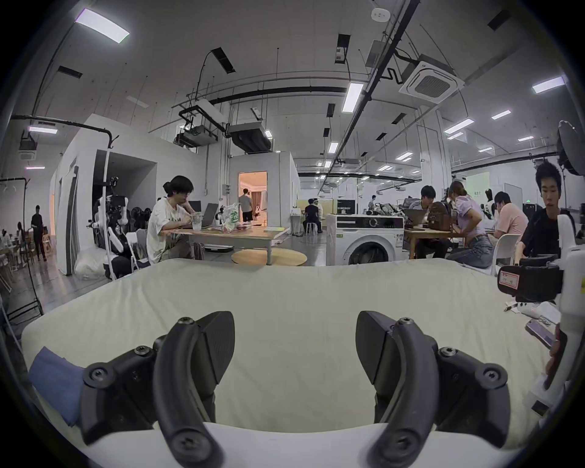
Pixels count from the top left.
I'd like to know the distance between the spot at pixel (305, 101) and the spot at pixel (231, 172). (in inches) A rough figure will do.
158 inches
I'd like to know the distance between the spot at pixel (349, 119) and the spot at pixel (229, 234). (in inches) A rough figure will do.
316 inches
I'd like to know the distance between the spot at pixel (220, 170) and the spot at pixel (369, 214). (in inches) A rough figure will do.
219 inches
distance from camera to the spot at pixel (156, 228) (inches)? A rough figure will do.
44 inches
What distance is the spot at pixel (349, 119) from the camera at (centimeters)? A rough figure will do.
646 centimeters
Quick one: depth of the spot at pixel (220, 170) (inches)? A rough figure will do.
220 inches
